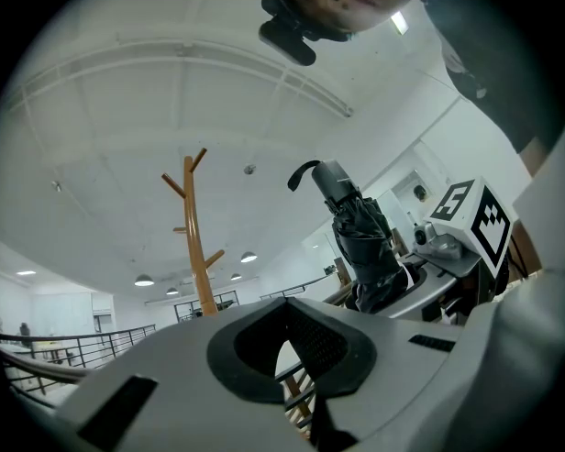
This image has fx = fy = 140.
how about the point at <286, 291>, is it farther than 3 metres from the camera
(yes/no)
yes
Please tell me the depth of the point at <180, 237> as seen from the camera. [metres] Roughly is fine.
3.7 metres
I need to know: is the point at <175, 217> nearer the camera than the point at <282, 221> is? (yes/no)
yes
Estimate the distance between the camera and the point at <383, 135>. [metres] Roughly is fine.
1.9 metres
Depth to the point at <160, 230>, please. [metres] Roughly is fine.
3.1 metres
